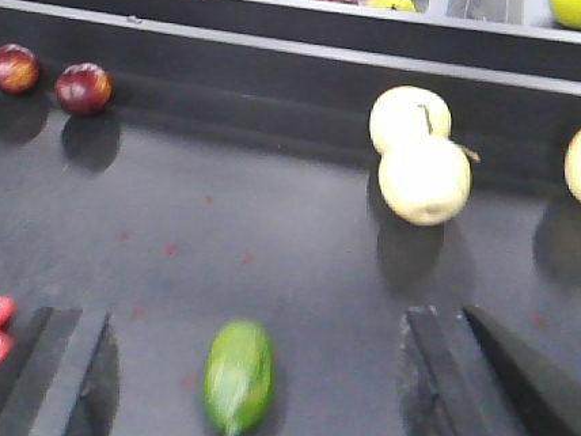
Q1. Can you tell how far pixel (312,22) is from the camera?
(1) 86 cm
(2) 282 cm
(3) 156 cm
A1. 1

Q2. Please identify which of pixel (234,166) and pixel (391,427) is nearest the camera.
(1) pixel (391,427)
(2) pixel (234,166)
A2. 1

Q3. What's the camera depth reading for pixel (551,64)?
(1) 82 cm
(2) 130 cm
(3) 208 cm
A3. 1

Q4. Can you tell me whether pixel (371,421) or pixel (430,87) is closer to the camera?
(1) pixel (371,421)
(2) pixel (430,87)
A4. 1

Q5. the depth at pixel (22,156)?
(1) 12 cm
(2) 39 cm
(3) 22 cm
(4) 72 cm
A5. 4

Q6. Judging from the image, how far is pixel (391,427) from pixel (430,87)?
(1) 5 cm
(2) 10 cm
(3) 41 cm
(4) 20 cm
A6. 3

